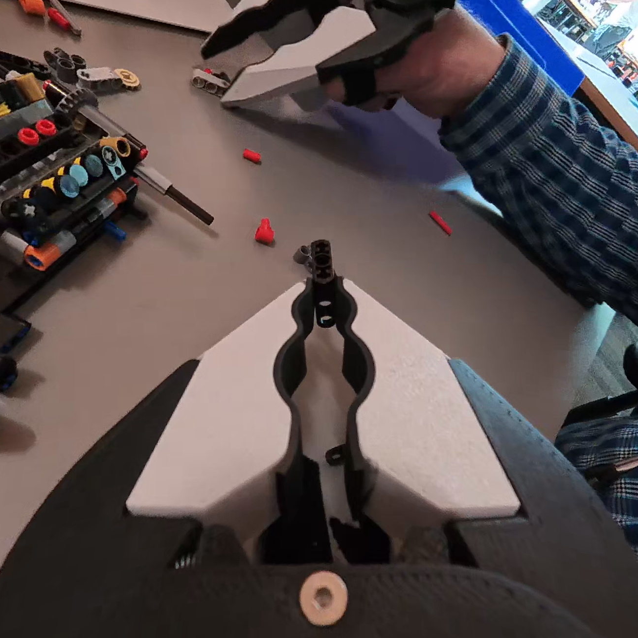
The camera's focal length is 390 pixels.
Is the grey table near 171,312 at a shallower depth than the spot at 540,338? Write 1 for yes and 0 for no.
1

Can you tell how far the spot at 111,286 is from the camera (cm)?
16.3 cm

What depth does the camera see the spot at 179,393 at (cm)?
8.6 cm

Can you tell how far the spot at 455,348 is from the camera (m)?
0.260 m

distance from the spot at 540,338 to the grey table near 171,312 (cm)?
29.5 cm

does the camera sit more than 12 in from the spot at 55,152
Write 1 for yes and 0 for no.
0

